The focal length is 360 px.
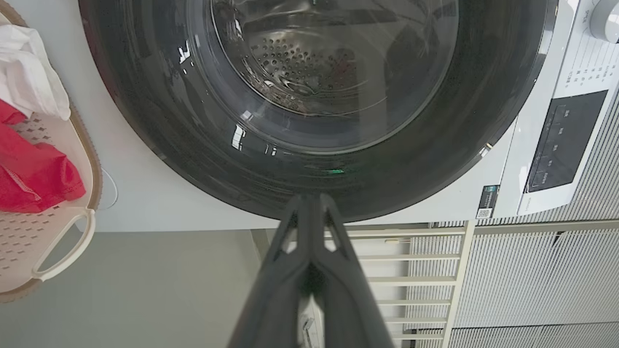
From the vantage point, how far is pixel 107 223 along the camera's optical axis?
1.860ft

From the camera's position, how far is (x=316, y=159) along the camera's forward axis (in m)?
0.510

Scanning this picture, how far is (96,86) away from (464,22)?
1.489 ft

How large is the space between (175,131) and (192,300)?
2.909 feet

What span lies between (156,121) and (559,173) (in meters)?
0.557

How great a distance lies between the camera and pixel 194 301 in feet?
3.870

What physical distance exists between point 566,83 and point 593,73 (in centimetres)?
3.0

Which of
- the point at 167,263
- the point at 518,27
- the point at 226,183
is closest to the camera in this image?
the point at 518,27

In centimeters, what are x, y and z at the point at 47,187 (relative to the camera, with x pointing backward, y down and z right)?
(-46.4, 1.8, -34.2)

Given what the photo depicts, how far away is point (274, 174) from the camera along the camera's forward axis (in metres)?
0.514

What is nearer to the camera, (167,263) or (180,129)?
(180,129)

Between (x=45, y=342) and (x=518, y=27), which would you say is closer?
(x=518, y=27)

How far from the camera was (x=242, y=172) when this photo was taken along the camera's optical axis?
0.497 meters

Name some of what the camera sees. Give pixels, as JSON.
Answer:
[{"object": "door", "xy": [321, 33]}]

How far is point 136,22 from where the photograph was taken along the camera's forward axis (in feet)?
1.247

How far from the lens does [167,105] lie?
427mm

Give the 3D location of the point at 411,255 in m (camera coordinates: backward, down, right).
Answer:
(-1.941, 0.452, 0.567)

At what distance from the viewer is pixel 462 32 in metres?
0.377
